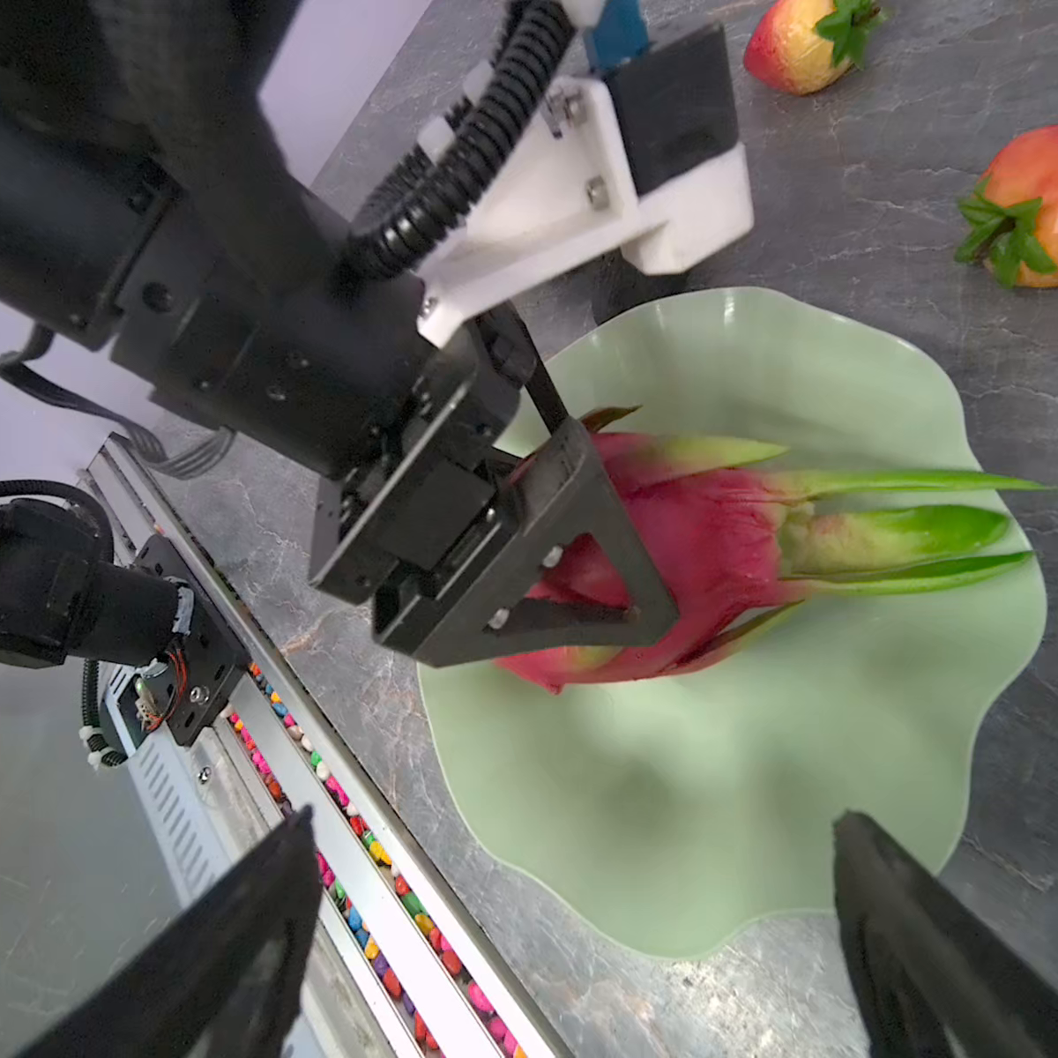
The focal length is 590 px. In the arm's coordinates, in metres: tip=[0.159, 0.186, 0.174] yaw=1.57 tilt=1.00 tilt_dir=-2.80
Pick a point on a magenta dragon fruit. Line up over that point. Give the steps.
Magenta dragon fruit: at (709, 532)
Where the gripper would land: (758, 827)
Offset right in the image ≈ 0.007 m, ignoring height (the point only appears left of the landing spot because of the viewpoint)
Offset up in the image ≈ 0.084 m
Image right, in the arm's axes = (cos(yaw), sin(yaw)) = (cos(1.57), sin(1.57)) = (0.001, 1.000)
Image up, in the arm's axes = (-sin(yaw), cos(yaw)) = (-1.000, 0.001)
Move = offset right × image right + offset up × image up = 0.007 × (0.001, 1.000) + 0.084 × (-1.000, 0.001) = (-0.084, 0.007) m
Goal = tip + move = (0.159, 0.186) + (-0.084, 0.007) = (0.075, 0.193) m
Length of the move = √((-0.084)² + 0.007²) = 0.084 m
Lined up before the move (within 0.02 m)? 0.084 ≥ 0.02, so no
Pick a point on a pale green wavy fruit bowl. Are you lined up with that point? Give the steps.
Pale green wavy fruit bowl: at (726, 778)
Where the gripper would land: (758, 827)
Offset right in the image ≈ -0.013 m
Offset up in the image ≈ 0.015 m
Image right, in the arm's axes = (cos(yaw), sin(yaw)) = (cos(1.57), sin(1.57)) = (0.001, 1.000)
Image up, in the arm's axes = (-sin(yaw), cos(yaw)) = (-1.000, 0.001)
Move = offset right × image right + offset up × image up = -0.013 × (0.001, 1.000) + 0.015 × (-1.000, 0.001) = (-0.015, -0.013) m
Goal = tip + move = (0.159, 0.186) + (-0.015, -0.013) = (0.144, 0.173) m
Length of the move = √((-0.015)² + (-0.013)²) = 0.01985 m
Lined up (within 0.02 m)? 0.01985 < 0.02, so yes
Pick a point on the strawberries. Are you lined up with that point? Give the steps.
Strawberries: at (808, 45)
Where the gripper would land: (758, 827)
Offset right in the image ≈ 0.079 m
Offset up in the image ≈ 0.346 m
Image right, in the arm's axes = (cos(yaw), sin(yaw)) = (cos(1.57), sin(1.57)) = (0.001, 1.000)
Image up, in the arm's axes = (-sin(yaw), cos(yaw)) = (-1.000, 0.001)
Move = offset right × image right + offset up × image up = 0.079 × (0.001, 1.000) + 0.346 × (-1.000, 0.001) = (-0.346, 0.079) m
Goal = tip + move = (0.159, 0.186) + (-0.346, 0.079) = (-0.187, 0.265) m
Length of the move = √((-0.346)² + 0.079²) = 0.355 m
Lined up (within 0.02 m)? 0.355 ≥ 0.02, so no
